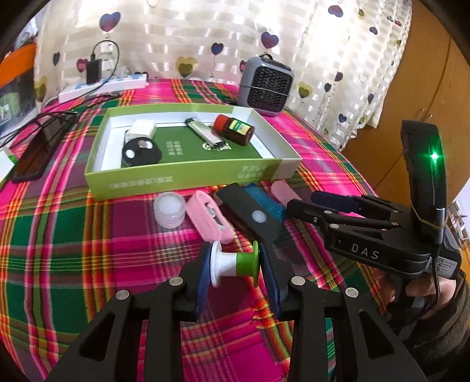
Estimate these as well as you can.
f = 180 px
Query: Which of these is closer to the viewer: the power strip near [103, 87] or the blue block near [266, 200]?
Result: blue block
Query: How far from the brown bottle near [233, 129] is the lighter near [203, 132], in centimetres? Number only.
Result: 4.3
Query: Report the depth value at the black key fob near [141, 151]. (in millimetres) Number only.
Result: 169
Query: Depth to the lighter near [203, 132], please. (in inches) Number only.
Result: 9.4
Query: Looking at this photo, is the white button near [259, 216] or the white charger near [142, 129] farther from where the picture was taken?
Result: white charger
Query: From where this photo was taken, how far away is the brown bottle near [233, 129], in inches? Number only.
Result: 9.4
